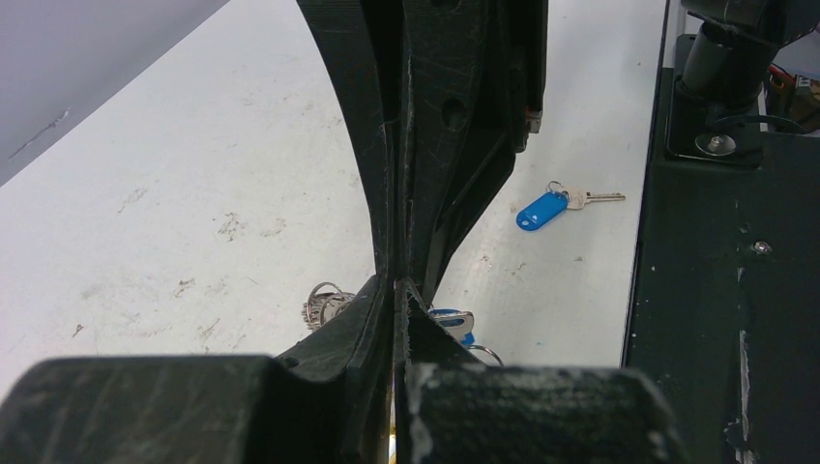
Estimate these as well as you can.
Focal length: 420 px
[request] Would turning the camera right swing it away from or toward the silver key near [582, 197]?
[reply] Toward.
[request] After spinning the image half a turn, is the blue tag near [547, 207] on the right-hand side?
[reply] No.
